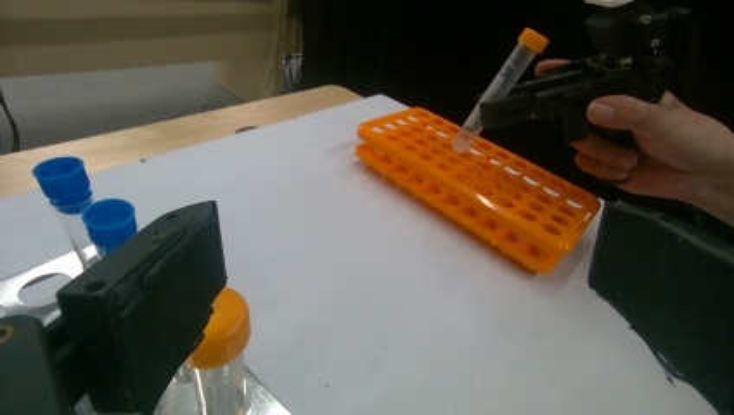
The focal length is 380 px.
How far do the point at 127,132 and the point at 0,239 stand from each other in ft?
0.677

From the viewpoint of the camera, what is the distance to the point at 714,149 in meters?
0.282

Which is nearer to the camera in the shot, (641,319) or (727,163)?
(641,319)

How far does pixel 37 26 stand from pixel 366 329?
1.452 metres

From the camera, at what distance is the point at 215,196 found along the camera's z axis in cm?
34.6

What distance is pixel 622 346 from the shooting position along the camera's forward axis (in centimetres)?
29.5

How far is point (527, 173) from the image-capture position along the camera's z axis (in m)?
0.397

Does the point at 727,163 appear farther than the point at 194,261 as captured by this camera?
Yes

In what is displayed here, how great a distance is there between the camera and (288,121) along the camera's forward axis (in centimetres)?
49.3

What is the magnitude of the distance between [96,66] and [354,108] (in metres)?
1.211

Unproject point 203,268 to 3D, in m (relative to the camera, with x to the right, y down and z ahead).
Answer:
(-0.035, 0.013, 0.080)

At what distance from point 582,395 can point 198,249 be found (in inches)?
11.06

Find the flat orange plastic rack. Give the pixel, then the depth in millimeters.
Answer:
(483, 185), 360 millimeters

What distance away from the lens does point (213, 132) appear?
0.473 meters

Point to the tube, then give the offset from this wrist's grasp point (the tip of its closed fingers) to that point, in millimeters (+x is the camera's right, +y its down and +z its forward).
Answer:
[497,92], offset (100, -99, 204)

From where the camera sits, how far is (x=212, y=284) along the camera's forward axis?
85mm

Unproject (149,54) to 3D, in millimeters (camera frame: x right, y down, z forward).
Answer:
(-807, -571, 1387)

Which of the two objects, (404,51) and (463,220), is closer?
(463,220)

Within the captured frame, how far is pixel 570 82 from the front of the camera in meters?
0.318
